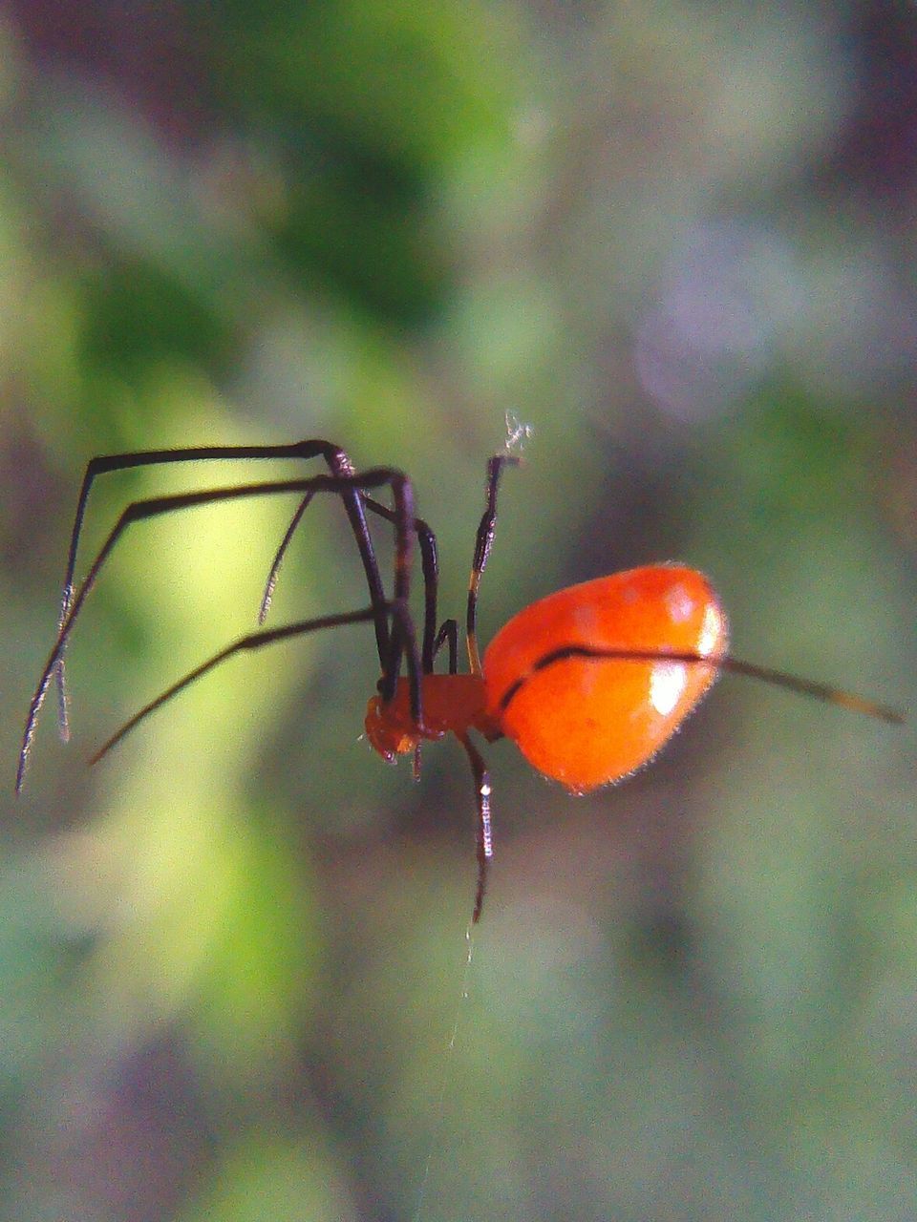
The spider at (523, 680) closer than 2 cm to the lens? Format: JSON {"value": false}
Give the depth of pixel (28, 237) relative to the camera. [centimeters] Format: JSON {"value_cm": 3.9}
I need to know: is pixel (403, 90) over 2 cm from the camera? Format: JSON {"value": true}
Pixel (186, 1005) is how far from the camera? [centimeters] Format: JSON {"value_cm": 4.7}
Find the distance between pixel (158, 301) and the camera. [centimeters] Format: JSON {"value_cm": 4.1}
